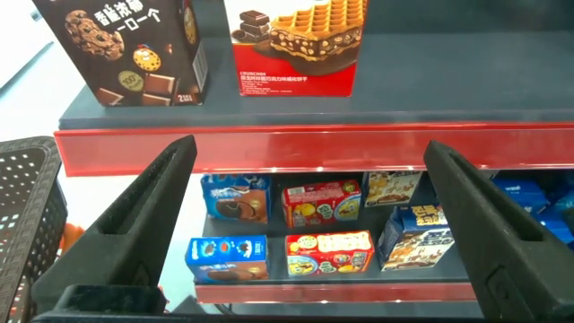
**Can you estimate how long the red box seen at (326, 252) is?**
Around 142 mm long.

